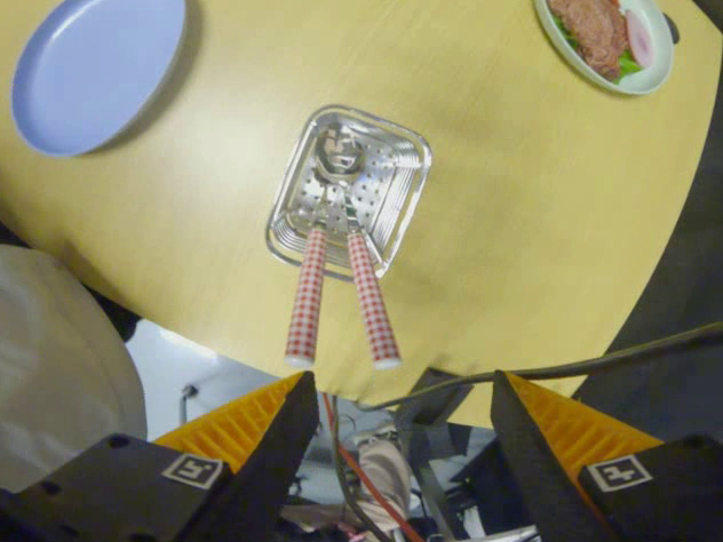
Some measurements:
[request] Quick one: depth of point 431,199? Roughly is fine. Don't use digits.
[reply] thirty-one centimetres
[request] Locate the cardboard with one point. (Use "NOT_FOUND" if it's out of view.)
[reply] NOT_FOUND
